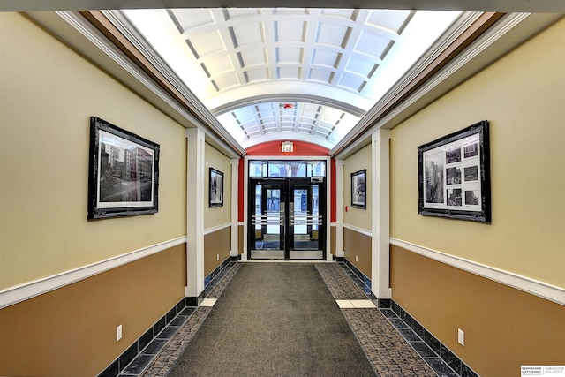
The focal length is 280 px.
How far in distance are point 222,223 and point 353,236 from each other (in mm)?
3010

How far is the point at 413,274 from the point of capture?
3.37 m

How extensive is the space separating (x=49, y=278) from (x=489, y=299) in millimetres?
3083

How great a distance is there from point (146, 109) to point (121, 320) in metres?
2.11

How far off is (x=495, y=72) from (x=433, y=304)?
2.24m

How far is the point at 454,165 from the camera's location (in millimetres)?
2527

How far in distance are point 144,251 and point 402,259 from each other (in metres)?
3.18

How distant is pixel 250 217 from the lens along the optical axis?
748cm

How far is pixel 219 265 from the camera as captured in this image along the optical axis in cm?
606

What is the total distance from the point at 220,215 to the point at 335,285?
2847 mm

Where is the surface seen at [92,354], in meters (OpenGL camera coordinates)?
(-1.45, -1.27, -2.12)

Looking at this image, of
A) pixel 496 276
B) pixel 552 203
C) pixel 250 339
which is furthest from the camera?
pixel 250 339

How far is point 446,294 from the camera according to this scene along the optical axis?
8.77ft

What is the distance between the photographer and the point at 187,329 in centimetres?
333

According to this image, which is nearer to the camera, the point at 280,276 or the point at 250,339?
the point at 250,339

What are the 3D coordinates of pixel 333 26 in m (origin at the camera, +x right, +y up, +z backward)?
(0.57, 1.83, -3.11)

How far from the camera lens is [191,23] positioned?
288cm

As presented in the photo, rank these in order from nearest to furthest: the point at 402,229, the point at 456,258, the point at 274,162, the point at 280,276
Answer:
the point at 456,258 → the point at 402,229 → the point at 280,276 → the point at 274,162

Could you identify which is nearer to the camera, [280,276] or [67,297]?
[67,297]

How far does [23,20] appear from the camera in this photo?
160cm

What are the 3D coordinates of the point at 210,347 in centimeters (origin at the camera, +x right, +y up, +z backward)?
(-76, -167, -291)

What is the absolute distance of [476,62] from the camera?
214 centimetres
